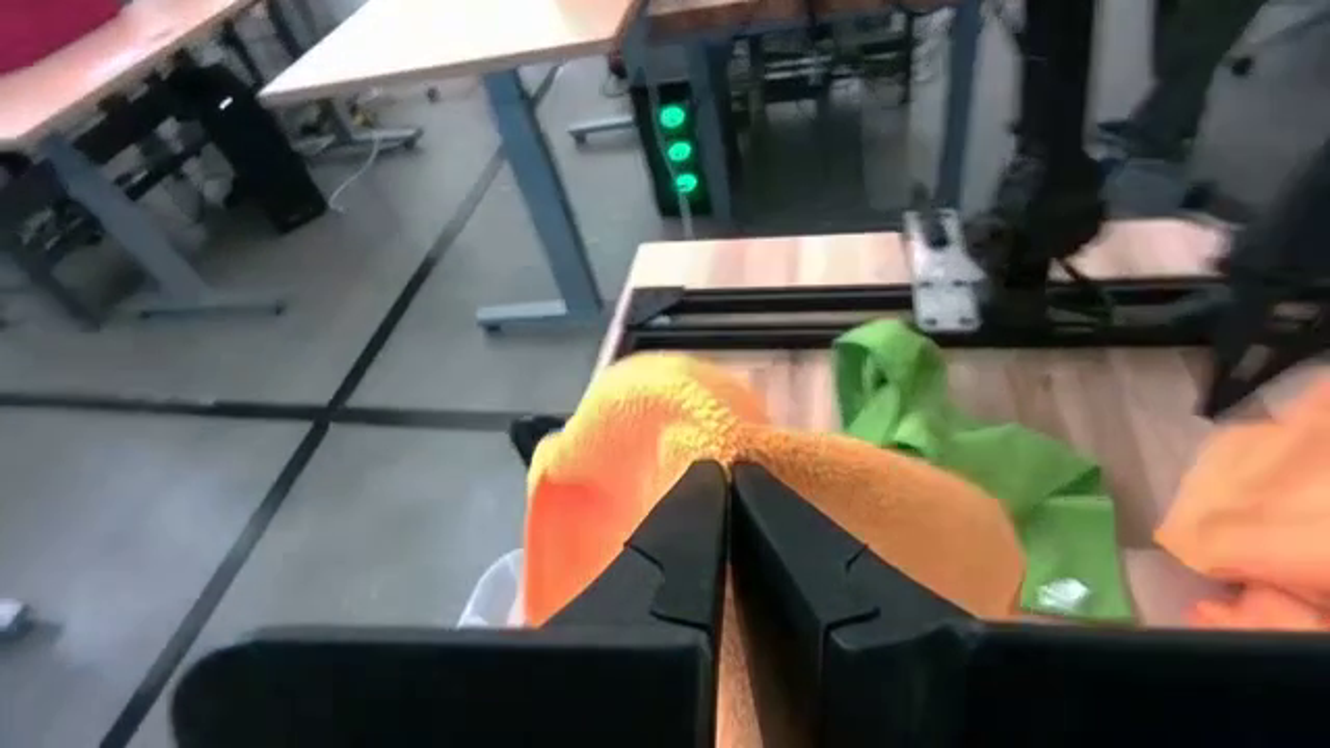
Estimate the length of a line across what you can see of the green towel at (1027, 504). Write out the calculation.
Actual span: about 27.8 cm
Edges: (853, 330), (1129, 606)
Apparent span = sqrt((1129 - 853)^2 + (606 - 330)^2) = 390 px
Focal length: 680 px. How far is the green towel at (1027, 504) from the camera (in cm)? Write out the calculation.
Distance from the camera = focal length * actual span / apparent span = 680 * 27.8 / 390 = 48.5 cm
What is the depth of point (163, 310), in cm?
272.7
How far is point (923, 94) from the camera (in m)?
2.38
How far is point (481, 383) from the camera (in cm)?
203.0
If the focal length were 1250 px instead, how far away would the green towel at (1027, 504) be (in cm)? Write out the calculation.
Distance from the camera = focal length * actual span / apparent span = 1250 * 27.8 / 390 = 89.1 cm
